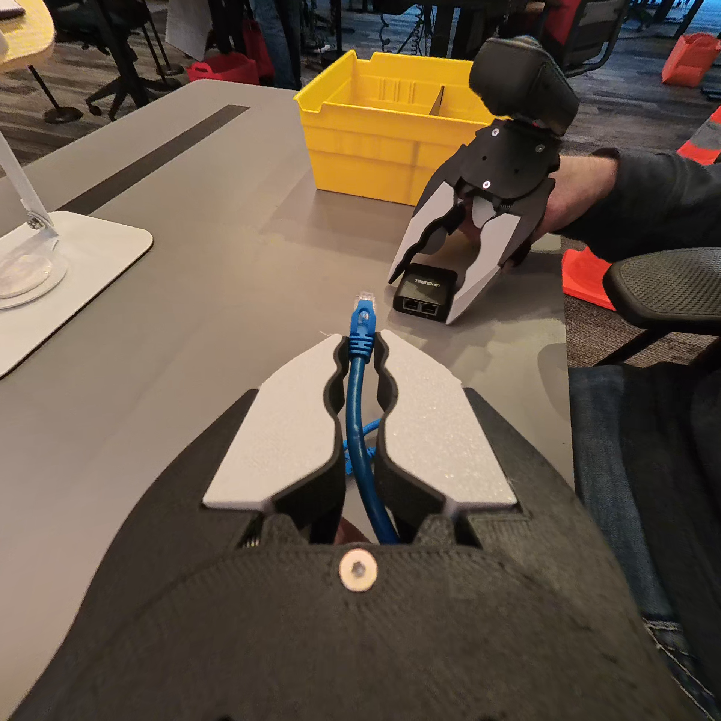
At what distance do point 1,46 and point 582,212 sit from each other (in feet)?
1.595

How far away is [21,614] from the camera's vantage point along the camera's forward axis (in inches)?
6.69

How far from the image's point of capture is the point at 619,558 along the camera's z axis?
200 millimetres

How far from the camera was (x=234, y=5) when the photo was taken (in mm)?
2303

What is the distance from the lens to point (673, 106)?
257.8 centimetres

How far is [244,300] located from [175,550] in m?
0.281

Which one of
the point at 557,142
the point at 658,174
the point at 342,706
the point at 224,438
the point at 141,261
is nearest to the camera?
the point at 342,706

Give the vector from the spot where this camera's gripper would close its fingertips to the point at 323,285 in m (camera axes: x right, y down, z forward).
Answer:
(-0.040, -0.069, 0.177)

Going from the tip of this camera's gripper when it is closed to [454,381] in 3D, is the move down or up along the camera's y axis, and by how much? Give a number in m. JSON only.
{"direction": "down", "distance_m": 0.017}

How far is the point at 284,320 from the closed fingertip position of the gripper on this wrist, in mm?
170

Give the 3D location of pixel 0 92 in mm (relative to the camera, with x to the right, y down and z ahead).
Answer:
(-2962, -2210, 2492)

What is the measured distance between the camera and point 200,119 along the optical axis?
1.807ft

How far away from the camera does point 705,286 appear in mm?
227

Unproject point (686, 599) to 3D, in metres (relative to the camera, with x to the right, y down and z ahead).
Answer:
(0.185, 0.135, 0.171)

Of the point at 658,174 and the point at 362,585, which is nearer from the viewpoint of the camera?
the point at 362,585

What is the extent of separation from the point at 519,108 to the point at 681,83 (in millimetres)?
4695

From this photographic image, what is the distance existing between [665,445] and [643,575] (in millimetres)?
93

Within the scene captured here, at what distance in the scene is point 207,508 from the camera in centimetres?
6.2

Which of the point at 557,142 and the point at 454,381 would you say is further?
the point at 557,142

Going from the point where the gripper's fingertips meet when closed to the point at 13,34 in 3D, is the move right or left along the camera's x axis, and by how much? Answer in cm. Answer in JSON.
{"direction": "left", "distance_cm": 27.1}

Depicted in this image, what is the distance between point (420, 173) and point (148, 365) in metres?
0.358

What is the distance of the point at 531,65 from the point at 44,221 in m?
0.470

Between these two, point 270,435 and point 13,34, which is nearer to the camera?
point 270,435

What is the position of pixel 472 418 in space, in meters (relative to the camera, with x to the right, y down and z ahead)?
(0.031, 0.016, 0.083)

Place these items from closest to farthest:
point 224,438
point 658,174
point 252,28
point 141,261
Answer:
point 224,438
point 658,174
point 141,261
point 252,28

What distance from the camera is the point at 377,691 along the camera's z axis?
3.8 cm

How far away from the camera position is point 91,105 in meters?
2.210
